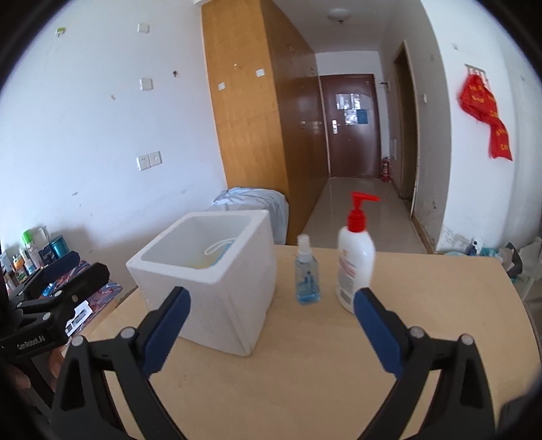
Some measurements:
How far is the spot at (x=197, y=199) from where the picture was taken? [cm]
approx. 151.1 centimeters
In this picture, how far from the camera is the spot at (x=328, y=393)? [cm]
approx. 19.8 centimeters
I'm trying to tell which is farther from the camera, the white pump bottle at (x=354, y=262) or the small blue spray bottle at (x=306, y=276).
the small blue spray bottle
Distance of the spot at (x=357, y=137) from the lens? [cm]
approx. 333.0 centimeters
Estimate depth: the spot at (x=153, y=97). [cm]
approx. 97.7 centimeters
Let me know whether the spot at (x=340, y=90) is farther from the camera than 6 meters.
nope
